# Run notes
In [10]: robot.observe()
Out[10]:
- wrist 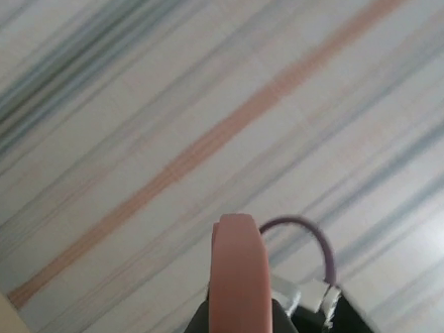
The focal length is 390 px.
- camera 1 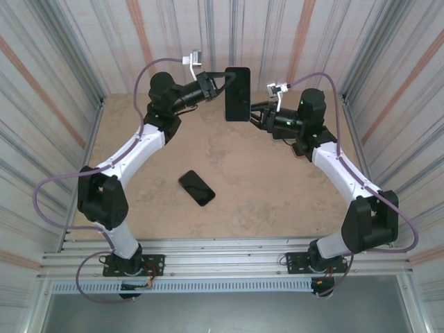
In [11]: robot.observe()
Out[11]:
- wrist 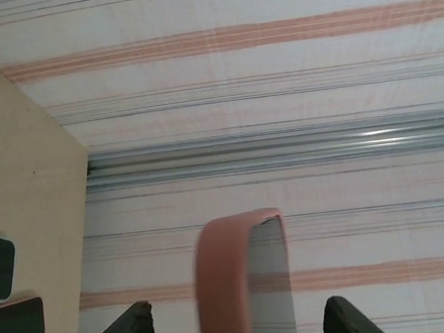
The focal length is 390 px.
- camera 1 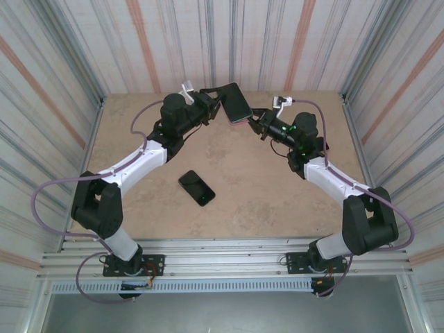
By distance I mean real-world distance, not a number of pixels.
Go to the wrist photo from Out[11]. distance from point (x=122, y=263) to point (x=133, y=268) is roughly 2.4cm
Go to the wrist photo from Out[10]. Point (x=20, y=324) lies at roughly 63.1cm from the camera.
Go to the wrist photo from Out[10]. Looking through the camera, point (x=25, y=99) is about 68.5cm away.
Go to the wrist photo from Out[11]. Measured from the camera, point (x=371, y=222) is 70.2cm away.
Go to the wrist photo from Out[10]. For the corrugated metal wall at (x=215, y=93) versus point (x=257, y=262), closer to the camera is point (x=257, y=262).
